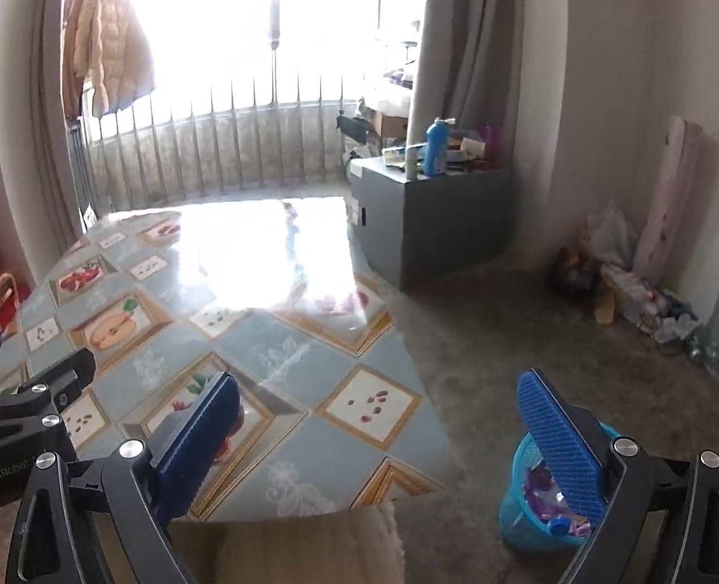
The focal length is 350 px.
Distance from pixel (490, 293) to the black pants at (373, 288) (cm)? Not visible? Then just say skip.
skip
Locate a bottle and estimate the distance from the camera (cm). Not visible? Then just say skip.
(559, 527), 32.7 centimetres
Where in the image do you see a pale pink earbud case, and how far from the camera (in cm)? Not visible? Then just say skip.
skip
